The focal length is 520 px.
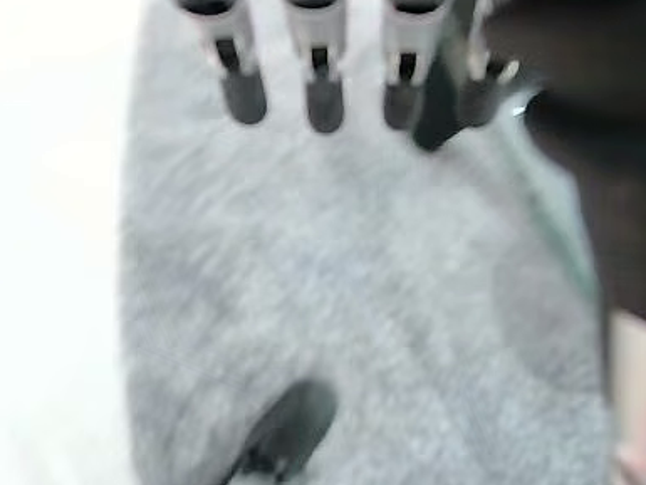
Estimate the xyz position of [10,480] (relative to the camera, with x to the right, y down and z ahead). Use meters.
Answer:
(-0.334, 0.257, 0.587)

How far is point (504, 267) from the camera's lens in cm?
66.3

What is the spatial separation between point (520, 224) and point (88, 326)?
0.561 m

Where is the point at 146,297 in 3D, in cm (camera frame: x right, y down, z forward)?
(-21.0, 6.6, 64.4)

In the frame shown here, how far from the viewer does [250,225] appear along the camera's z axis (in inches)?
26.48

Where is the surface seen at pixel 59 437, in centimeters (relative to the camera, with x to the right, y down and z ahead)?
(-28.9, 21.6, 60.0)

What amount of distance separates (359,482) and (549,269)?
1.179ft

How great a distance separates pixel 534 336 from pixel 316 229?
31.0 centimetres

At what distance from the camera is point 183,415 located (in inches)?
23.82

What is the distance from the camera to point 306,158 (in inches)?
27.65

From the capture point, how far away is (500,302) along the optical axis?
648 millimetres

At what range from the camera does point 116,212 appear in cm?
67.6

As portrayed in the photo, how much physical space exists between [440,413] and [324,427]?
0.452 feet

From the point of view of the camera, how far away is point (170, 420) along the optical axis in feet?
1.979

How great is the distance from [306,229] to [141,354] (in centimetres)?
24.6

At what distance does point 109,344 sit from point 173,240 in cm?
14.2

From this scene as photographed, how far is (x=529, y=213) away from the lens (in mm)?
689

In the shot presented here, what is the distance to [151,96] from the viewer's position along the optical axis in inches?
28.50
